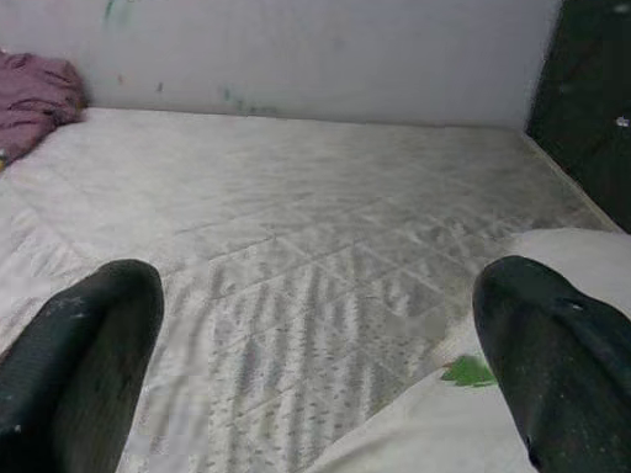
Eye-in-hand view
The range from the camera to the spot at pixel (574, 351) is 71mm.
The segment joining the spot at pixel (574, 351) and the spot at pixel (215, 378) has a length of 548mm.
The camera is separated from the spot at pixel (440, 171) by 1128mm.
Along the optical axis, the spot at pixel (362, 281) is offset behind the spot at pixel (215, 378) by 186mm.
